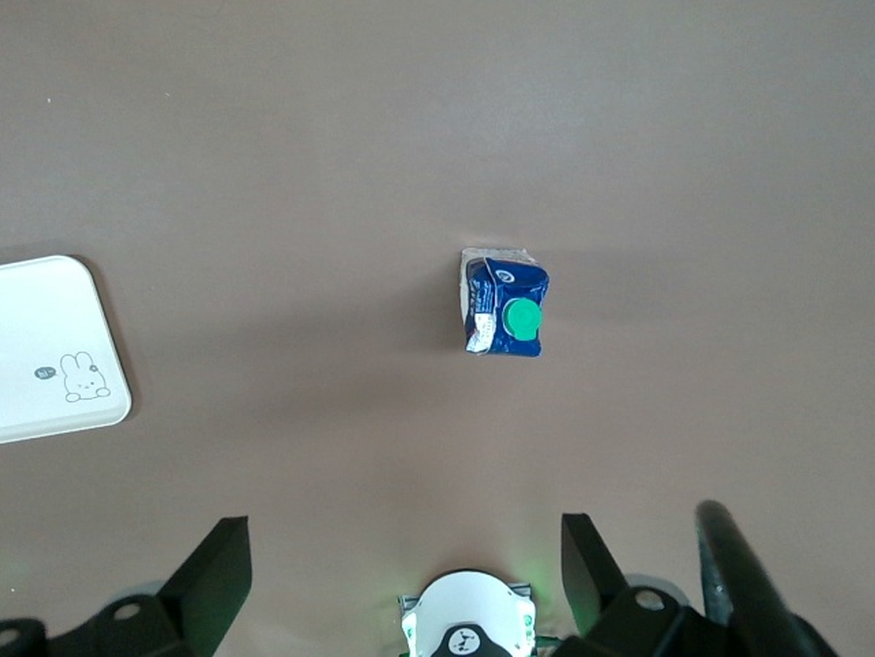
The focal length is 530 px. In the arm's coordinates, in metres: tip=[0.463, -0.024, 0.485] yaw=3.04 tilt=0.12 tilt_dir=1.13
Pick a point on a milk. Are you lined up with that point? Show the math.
Milk: pixel (505, 303)
Spot straight below the gripper: (443, 287)
Error right in the picture ≈ 0.056 m
Error up in the picture ≈ 0.017 m (as if seen from straight overhead; perspective puts the point's pixel below the landing spot)
Picture right, in the arm's axes = (cos(yaw), sin(yaw)) = (cos(3.04), sin(3.04)) = (-0.995, 0.101)
Picture up, in the arm's axes = (-sin(yaw), cos(yaw)) = (-0.101, -0.995)
Move = error right × picture right + error up × picture up = 0.056 × (-0.995, 0.101) + 0.017 × (-0.101, -0.995) = (-0.057, -0.011) m
Target = tip + move = (0.463, -0.024) + (-0.057, -0.011) = (0.406, -0.035) m
Distance to move = √((-0.057)² + (-0.011)²) = 0.058 m
Lined up (within 0.02 m)? 0.058 ≥ 0.02, so no
